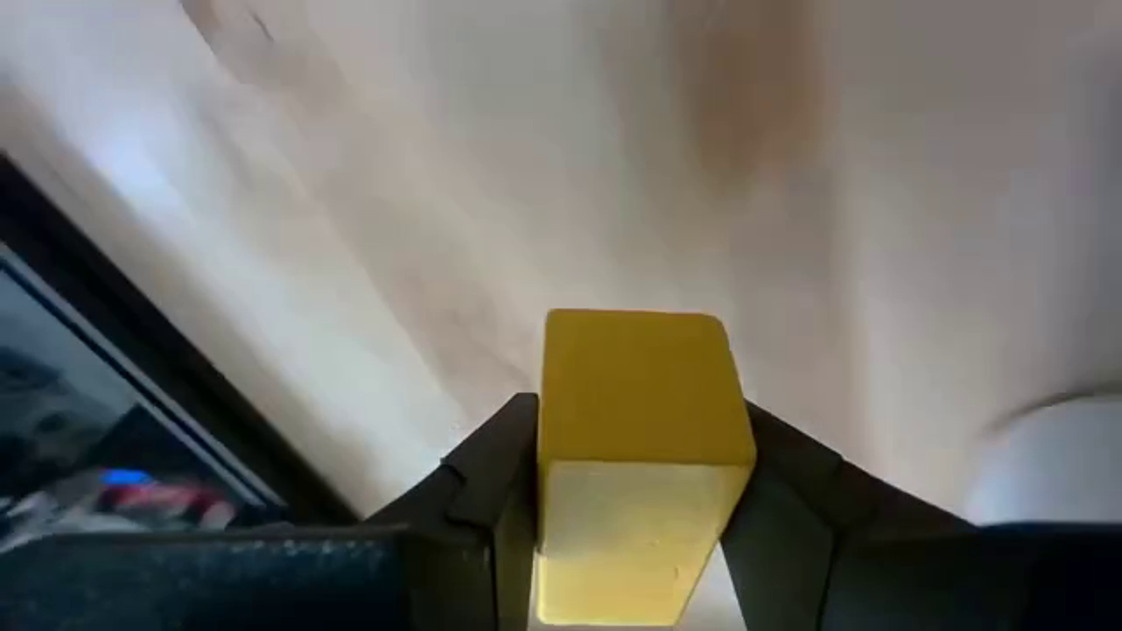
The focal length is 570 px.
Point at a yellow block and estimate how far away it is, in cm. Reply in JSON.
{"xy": [644, 432], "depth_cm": 7.5}
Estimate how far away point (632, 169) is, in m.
0.130
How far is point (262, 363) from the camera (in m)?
0.205
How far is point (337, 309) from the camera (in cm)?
17.9
